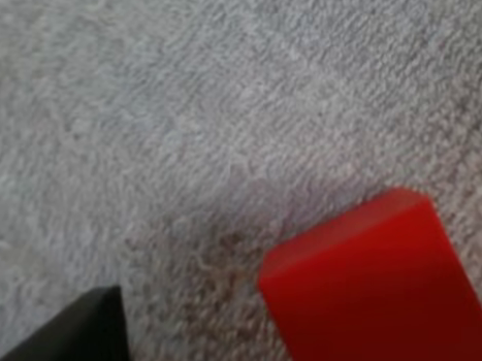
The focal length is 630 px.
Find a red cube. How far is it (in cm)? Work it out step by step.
Pixel: (368, 293)
Opposite edges: (292, 359), (465, 275)
Span in pixels = √((465 − 292)² + (359 − 275)²) = 192 px
Physical span ≈ 3.9 cm
Depth = focal length × physical span / span in pixels = 630 × 3.9 / 192 = 12.8 cm
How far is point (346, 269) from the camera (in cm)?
12.6
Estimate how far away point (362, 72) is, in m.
0.16
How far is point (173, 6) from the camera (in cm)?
16.4
